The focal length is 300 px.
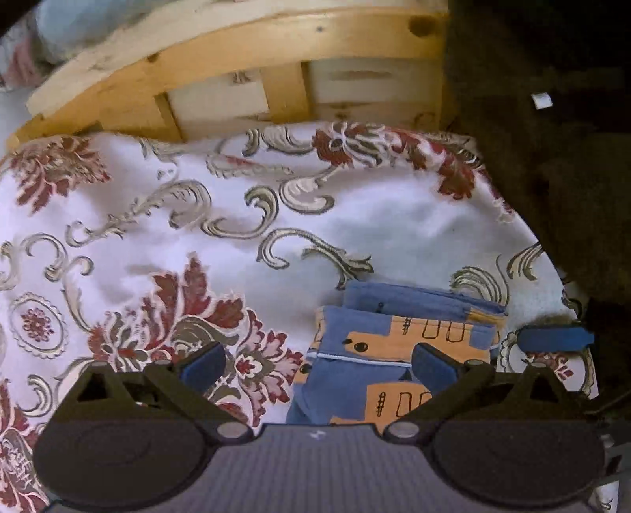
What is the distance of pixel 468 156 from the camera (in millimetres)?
176

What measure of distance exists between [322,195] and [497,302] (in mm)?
146

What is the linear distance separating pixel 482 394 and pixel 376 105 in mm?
325

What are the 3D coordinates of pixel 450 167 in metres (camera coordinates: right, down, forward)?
(0.083, -0.068, 0.164)

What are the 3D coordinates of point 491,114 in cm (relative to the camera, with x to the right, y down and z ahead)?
(11.8, -11.0, 15.4)

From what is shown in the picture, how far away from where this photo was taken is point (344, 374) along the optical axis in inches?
6.89

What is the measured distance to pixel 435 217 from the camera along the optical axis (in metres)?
0.183

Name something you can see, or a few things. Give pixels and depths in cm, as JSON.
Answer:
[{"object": "floral sheet", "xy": [394, 221], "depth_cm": 19.1}]

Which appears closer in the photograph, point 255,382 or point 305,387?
point 305,387

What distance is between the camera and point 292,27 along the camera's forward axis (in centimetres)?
20.8

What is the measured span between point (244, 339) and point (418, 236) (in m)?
0.144

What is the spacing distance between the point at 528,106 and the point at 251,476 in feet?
0.840

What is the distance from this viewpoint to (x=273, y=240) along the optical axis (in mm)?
197

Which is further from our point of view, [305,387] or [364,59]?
[364,59]

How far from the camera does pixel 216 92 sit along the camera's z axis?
0.294m

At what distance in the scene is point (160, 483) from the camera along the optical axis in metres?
0.038

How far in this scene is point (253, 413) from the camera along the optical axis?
18.2 centimetres

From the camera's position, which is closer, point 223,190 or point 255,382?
point 255,382
